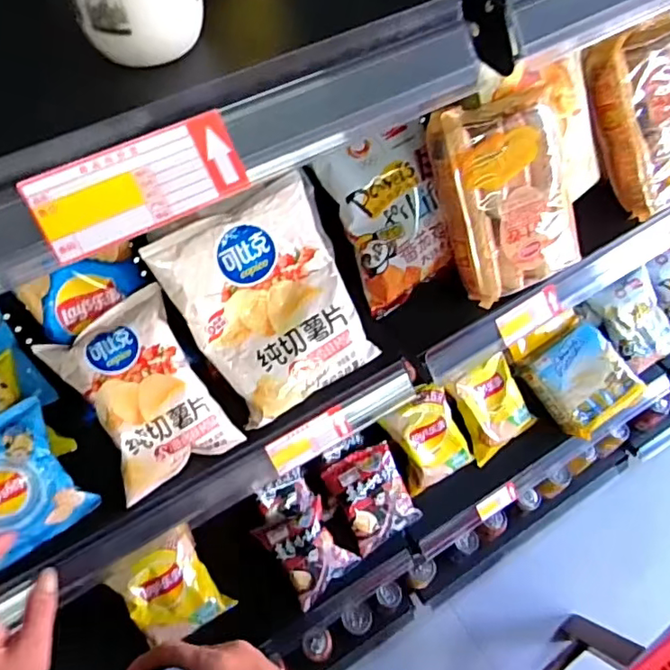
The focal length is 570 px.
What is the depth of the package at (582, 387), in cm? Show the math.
Opposite edges: (554, 343), (612, 419)
Physical size ≈ 20.2 cm
Size in pixels = √((612 - 554)² + (419 - 343)²) = 96 px
Distance from the camera = focal length · physical size / size in pixels = 570 · 20.2 / 96 = 119.9 cm
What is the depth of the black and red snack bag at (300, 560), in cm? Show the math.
Opposite edges: (265, 522), (316, 601)
Physical size ≈ 16.9 cm
Size in pixels = √((316 - 265)² + (601 - 522)²) = 94 px
Distance from the camera = focal length · physical size / size in pixels = 570 · 16.9 / 94 = 102.5 cm
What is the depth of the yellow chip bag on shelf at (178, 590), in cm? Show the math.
Opposite edges: (141, 547), (195, 631)
Physical size ≈ 17.2 cm
Size in pixels = √((195 - 141)² + (631 - 547)²) = 100 px
Distance from the camera = focal length · physical size / size in pixels = 570 · 17.2 / 100 = 98.0 cm
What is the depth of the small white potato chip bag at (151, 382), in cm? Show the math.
Opposite edges: (95, 319), (181, 470)
Physical size ≈ 17.1 cm
Size in pixels = √((181 - 95)² + (470 - 319)²) = 174 px
Distance from the camera = focal length · physical size / size in pixels = 570 · 17.1 / 174 = 56.0 cm
